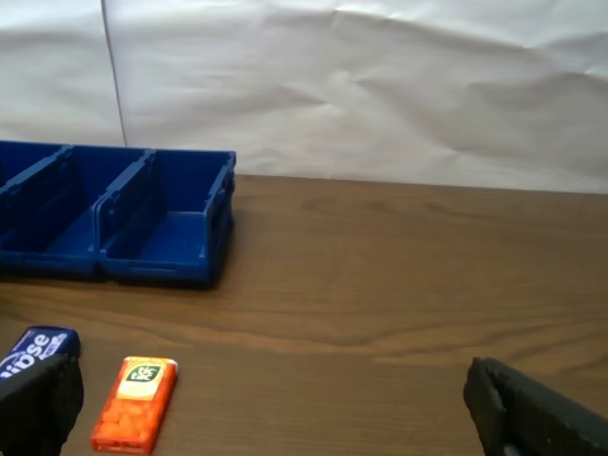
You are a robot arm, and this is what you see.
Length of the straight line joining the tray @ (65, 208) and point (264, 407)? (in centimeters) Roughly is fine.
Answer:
Approx. 33 centimeters.
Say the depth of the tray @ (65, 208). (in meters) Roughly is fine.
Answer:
Approx. 0.45 meters.
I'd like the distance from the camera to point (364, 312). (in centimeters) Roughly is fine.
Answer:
Approx. 37 centimeters.
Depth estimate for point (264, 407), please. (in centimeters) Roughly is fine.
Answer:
Approx. 28 centimeters.
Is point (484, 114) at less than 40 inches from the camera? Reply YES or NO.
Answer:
YES.
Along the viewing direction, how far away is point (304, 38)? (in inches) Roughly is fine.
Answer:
Approx. 21 inches.
